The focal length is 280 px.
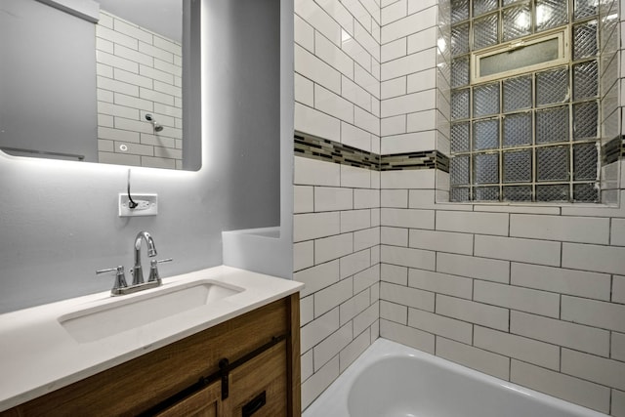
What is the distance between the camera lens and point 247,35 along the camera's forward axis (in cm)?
150

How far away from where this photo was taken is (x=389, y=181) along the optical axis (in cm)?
162

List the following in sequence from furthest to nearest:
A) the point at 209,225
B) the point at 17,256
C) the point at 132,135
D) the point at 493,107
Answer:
the point at 493,107
the point at 209,225
the point at 132,135
the point at 17,256

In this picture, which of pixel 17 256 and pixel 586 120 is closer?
pixel 17 256

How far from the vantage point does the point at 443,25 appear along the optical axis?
1.55 meters

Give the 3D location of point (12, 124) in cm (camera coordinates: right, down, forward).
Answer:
(-88, -24, 82)

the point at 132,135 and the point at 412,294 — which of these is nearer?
the point at 132,135

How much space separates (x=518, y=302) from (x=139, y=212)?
5.45 feet

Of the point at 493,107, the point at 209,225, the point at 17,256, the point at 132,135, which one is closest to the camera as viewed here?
the point at 17,256

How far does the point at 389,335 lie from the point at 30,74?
1.93 m

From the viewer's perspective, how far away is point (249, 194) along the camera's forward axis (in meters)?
1.51

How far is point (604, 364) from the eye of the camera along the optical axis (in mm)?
1117

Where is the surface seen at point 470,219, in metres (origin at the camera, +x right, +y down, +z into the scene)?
(0.78, 0.05, 1.39)

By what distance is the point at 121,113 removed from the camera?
1.04m

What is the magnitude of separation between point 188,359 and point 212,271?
55cm

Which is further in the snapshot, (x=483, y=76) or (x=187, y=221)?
(x=483, y=76)

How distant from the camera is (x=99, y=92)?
3.22 feet

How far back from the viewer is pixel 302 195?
3.59 feet

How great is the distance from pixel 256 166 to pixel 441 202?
39.8 inches

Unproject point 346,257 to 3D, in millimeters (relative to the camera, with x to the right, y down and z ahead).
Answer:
(163, 237, 1359)

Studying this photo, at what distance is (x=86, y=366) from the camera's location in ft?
1.75

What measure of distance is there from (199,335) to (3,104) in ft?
2.84

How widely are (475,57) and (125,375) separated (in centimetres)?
207
